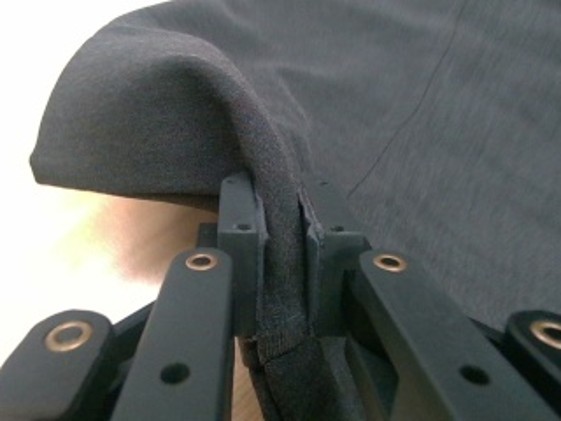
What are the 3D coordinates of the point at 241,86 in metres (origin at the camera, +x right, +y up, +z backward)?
(-0.011, 0.033, -0.101)

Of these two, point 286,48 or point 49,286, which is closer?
point 49,286

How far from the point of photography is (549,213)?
0.196 m

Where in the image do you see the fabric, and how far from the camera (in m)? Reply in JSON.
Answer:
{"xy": [439, 113], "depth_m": 0.214}

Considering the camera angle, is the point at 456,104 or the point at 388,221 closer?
the point at 388,221

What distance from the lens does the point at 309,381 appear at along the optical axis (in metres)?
0.094

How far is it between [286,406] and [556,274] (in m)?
0.153

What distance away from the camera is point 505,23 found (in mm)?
241

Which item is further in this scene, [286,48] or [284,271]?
[286,48]

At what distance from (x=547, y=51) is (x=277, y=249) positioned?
23.4cm

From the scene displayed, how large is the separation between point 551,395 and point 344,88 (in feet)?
0.592

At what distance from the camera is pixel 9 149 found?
169mm

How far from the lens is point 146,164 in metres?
0.114

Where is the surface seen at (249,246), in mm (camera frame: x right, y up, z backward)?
(-7, -8, -83)

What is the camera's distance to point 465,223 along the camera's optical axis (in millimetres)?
188

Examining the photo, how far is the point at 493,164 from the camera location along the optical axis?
205mm

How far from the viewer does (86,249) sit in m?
0.156

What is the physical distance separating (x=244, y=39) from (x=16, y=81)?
0.403 ft
